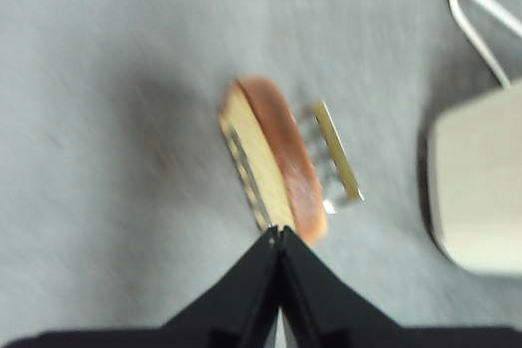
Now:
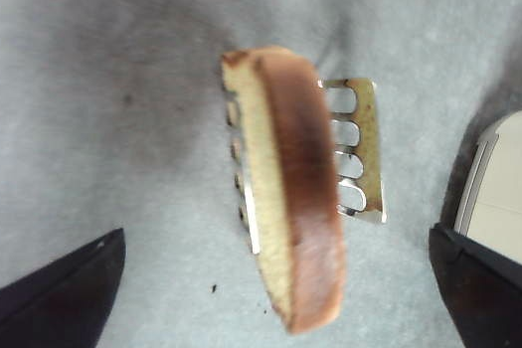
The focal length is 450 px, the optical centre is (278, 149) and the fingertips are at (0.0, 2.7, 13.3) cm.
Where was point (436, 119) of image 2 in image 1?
[390, 134]
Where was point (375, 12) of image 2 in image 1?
[319, 71]
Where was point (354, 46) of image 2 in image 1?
[311, 96]
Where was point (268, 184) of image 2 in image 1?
[262, 152]
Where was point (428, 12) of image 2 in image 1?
[358, 63]
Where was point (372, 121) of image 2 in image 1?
[332, 130]
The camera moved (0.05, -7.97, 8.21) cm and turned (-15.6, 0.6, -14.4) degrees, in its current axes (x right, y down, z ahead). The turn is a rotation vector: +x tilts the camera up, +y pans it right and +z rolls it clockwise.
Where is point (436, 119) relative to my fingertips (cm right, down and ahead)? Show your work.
Same point in image 1: (390, 134)
Lens distortion: small
With the camera's turn undone = (390, 134) rotated by (15.6, -0.6, 14.4) degrees = (405, 38)
Shift in y = 38 - 119 = -81 px
Pixels from centre = 38 - 149 = -111 px
Depth = (focal length * move down - pixels from centre * move ahead) / shift = (450 * (-7.97) - (-111) * 8.21) / (-81) = (-3586.5 - (-911.31)) / (-81) = -2675.19 / (-81) = 33.0 cm
Right of the camera = (x - centre x) * depth / focal length = (436 - 278) * 33.0 / 450 = 11.6 cm
Down from the camera = (y - centre y) * depth / focal length = (119 - 149) * 33.0 / 450 = -2.2 cm
From the fingertips = (right, down, depth) - fingertips = (11.6, -2.2, 33.0) - (0.0, 2.7, 13.3) = (11.6, -4.9, 19.7) cm
Between the fingers? no
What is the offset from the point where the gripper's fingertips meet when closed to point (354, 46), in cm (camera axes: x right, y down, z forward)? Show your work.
Same point in image 1: (311, 96)
Lens distortion: small
With the camera's turn undone = (311, 96) rotated by (15.6, -0.6, 14.4) degrees = (338, -24)
Shift in y = -24 - 46 = -70 px
Pixels from centre = -24 - 149 = -173 px
Depth = (focal length * move down - pixels from centre * move ahead) / shift = (450 * (-7.97) - (-173) * 8.21) / (-70) = (-3586.5 - (-1420.33)) / (-70) = -2166.17 / (-70) = 30.9 cm
Right of the camera = (x - centre x) * depth / focal length = (354 - 278) * 30.9 / 450 = 5.2 cm
Down from the camera = (y - centre y) * depth / focal length = (46 - 149) * 30.9 / 450 = -7.1 cm
From the fingertips = (right, down, depth) - fingertips = (5.2, -7.1, 30.9) - (0.0, 2.7, 13.3) = (5.2, -9.8, 17.6) cm
Between the fingers? no
